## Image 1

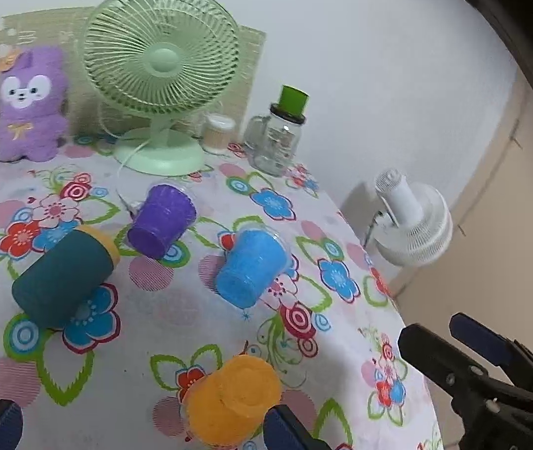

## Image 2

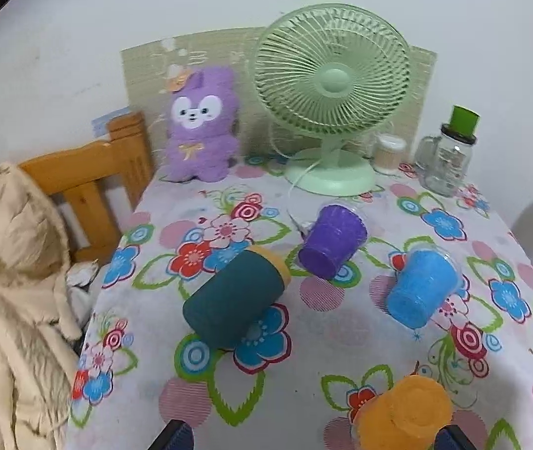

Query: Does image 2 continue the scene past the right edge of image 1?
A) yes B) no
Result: B
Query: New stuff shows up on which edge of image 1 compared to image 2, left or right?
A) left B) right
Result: B
